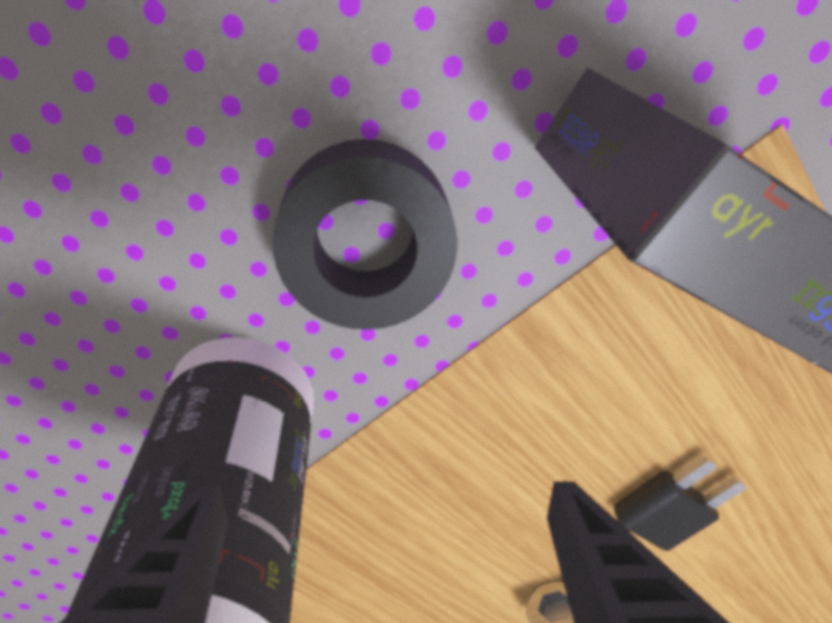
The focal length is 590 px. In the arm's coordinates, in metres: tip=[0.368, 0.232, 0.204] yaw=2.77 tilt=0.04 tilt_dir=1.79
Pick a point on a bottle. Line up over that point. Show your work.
Bottle: at (260, 468)
Where the gripper would land: (376, 269)
Offset right in the image ≈ -0.035 m
Offset up in the image ≈ -0.033 m
Image right, in the arm's axes = (cos(yaw), sin(yaw)) = (cos(2.77), sin(2.77)) = (-0.932, 0.363)
Image up, in the arm's axes = (-sin(yaw), cos(yaw)) = (-0.363, -0.932)
Move = offset right × image right + offset up × image up = -0.035 × (-0.932, 0.363) + (-0.033) × (-0.363, -0.932) = (0.045, 0.018) m
Goal = tip + move = (0.368, 0.232) + (0.045, 0.018) = (0.413, 0.250) m
Distance to move = √(0.045² + 0.018²) = 0.048 m
Lined up before the move (within 0.02 m)? 0.048 ≥ 0.02, so no
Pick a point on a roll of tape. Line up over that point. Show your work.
Roll of tape: at (346, 286)
Where the gripper would land: (376, 269)
Offset right in the image ≈ -0.010 m
Offset up in the image ≈ 0.001 m
Image right, in the arm's axes = (cos(yaw), sin(yaw)) = (cos(2.77), sin(2.77)) = (-0.932, 0.363)
Image up, in the arm's axes = (-sin(yaw), cos(yaw)) = (-0.363, -0.932)
Move = offset right × image right + offset up × image up = -0.010 × (-0.932, 0.363) + 0.001 × (-0.363, -0.932) = (0.009, -0.005) m
Goal = tip + move = (0.368, 0.232) + (0.009, -0.005) = (0.377, 0.227) m
Distance to move = √(0.009² + (-0.005)²) = 0.010 m
Lined up before the move (within 0.02 m)? 0.010 < 0.02, so yes
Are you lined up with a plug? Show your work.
Plug: at (675, 505)
Where the gripper would land: (376, 269)
Offset right in the image ≈ 0.128 m
Offset up in the image ≈ -0.108 m
Image right, in the arm's axes = (cos(yaw), sin(yaw)) = (cos(2.77), sin(2.77)) = (-0.932, 0.363)
Image up, in the arm's axes = (-sin(yaw), cos(yaw)) = (-0.363, -0.932)
Move = offset right × image right + offset up × image up = 0.128 × (-0.932, 0.363) + (-0.108) × (-0.363, -0.932) = (-0.080, 0.147) m
Goal = tip + move = (0.368, 0.232) + (-0.080, 0.147) = (0.288, 0.379) m
Distance to move = √((-0.080)² + 0.147²) = 0.167 m
Lined up (within 0.02 m)? 0.167 ≥ 0.02, so no
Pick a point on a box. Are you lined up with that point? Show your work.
Box: at (715, 224)
Where the gripper would land: (376, 269)
Offset right in the image ≈ 0.064 m
Offset up in the image ≈ 0.048 m
Image right, in the arm's axes = (cos(yaw), sin(yaw)) = (cos(2.77), sin(2.77)) = (-0.932, 0.363)
Image up, in the arm's axes = (-sin(yaw), cos(yaw)) = (-0.363, -0.932)
Move = offset right × image right + offset up × image up = 0.064 × (-0.932, 0.363) + 0.048 × (-0.363, -0.932) = (-0.077, -0.022) m
Goal = tip + move = (0.368, 0.232) + (-0.077, -0.022) = (0.291, 0.210) m
Distance to move = √((-0.077)² + (-0.022)²) = 0.080 m
Lined up (within 0.02 m)? 0.080 ≥ 0.02, so no
